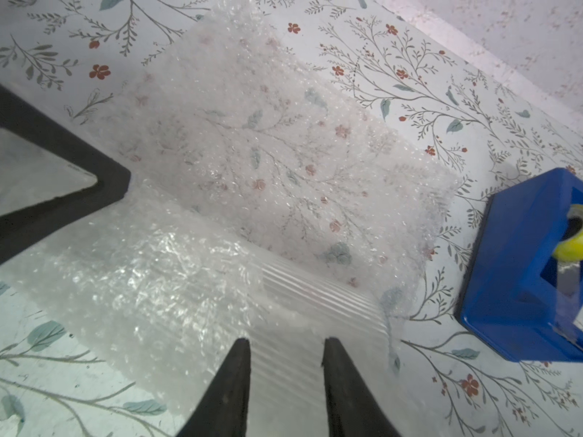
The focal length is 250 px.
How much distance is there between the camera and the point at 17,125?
7.5cm

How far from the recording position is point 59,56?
216 millimetres

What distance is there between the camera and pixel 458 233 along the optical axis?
259mm

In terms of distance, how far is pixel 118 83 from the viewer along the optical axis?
0.726 feet

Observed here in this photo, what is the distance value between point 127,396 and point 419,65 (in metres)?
0.445

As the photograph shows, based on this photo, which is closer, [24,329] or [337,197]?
[24,329]

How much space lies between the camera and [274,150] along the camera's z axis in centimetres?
23.7

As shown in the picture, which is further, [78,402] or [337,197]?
[337,197]

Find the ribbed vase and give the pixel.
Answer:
(319, 299)

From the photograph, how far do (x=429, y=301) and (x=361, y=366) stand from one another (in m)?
0.135

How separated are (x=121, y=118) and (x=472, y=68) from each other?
1.494 ft

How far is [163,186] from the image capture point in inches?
7.95

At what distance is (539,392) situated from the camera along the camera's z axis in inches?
8.82

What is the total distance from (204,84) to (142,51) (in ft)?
0.222

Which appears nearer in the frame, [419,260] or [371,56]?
[419,260]

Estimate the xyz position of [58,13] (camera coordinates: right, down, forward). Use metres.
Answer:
(-0.226, -0.185, 0.228)

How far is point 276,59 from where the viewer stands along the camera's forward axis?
0.902ft

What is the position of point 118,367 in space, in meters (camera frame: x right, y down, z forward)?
(-0.108, 0.087, 0.152)
